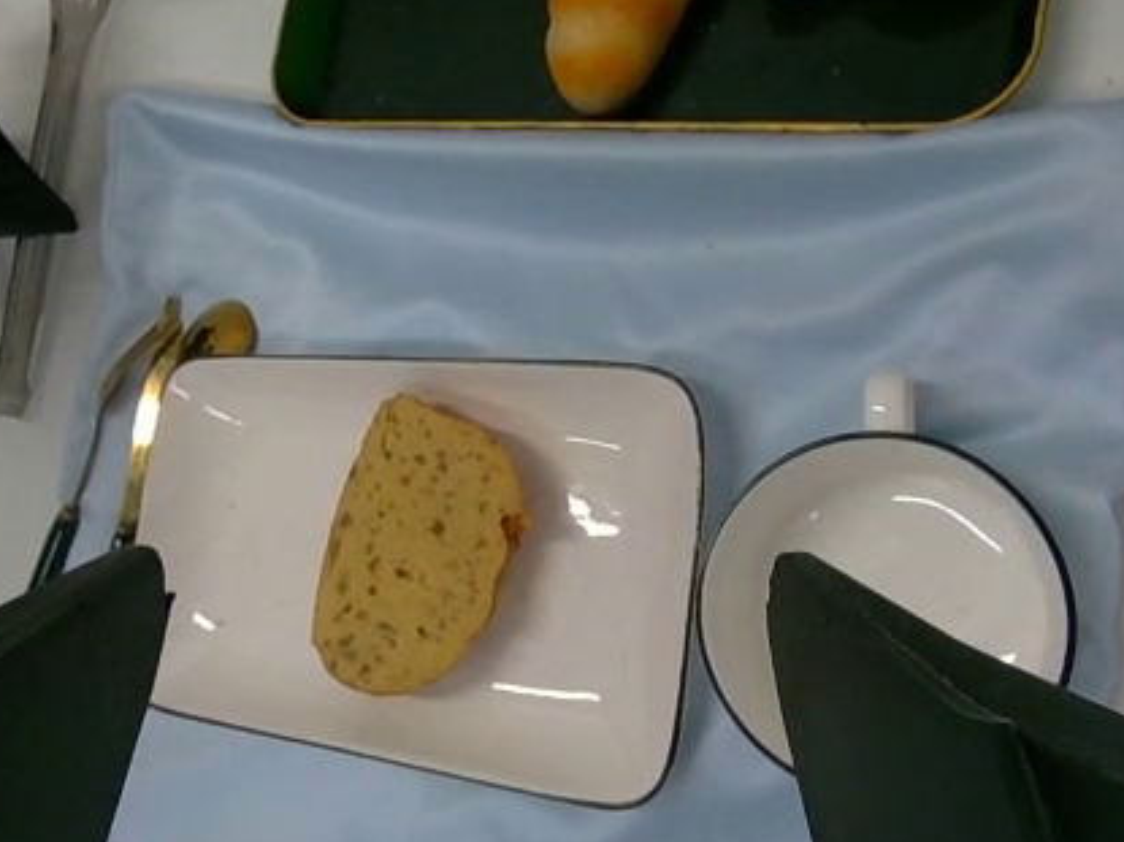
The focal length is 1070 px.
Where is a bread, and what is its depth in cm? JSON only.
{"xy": [429, 526], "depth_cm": 39.9}
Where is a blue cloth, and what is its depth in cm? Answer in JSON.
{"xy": [1000, 255], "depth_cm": 33.8}
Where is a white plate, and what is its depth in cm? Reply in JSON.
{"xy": [562, 707], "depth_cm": 37.9}
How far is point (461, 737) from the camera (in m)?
0.394
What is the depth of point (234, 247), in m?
0.498
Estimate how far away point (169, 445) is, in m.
0.471
